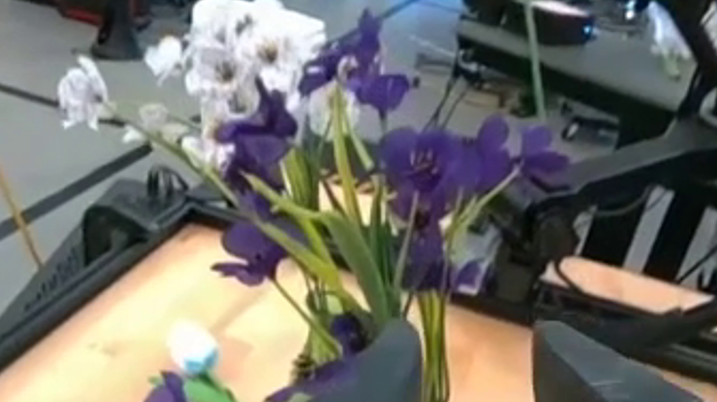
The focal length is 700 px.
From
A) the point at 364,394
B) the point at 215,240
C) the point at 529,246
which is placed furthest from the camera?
the point at 215,240

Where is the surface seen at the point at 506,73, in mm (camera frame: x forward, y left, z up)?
(1226, -263, 224)

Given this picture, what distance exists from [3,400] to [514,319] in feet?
1.542

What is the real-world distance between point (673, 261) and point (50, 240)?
6.207 ft

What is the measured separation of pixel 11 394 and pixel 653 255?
0.962m

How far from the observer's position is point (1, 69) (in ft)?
11.310

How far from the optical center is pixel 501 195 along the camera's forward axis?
660mm

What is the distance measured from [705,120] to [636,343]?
10.55 inches

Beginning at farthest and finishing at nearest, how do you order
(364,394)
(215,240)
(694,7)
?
(215,240) → (694,7) → (364,394)

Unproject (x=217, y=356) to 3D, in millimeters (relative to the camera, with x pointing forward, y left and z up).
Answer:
(585, 117, -131)

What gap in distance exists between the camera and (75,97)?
37.5 centimetres

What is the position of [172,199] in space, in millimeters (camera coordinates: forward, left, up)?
(806, 209, 0)

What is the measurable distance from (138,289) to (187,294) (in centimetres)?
4.6

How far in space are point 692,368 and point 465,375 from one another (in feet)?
0.804

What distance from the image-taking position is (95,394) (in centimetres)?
55.6

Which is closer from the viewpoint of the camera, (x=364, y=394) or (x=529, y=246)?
(x=364, y=394)

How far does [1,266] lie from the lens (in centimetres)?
209.8

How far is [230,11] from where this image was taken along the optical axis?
356 mm

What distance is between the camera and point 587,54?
1215mm

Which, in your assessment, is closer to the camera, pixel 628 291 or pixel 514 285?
pixel 514 285

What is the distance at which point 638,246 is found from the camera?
3.751ft

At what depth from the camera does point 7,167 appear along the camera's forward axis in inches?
103.99

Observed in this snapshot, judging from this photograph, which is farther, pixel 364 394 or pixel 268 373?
pixel 268 373
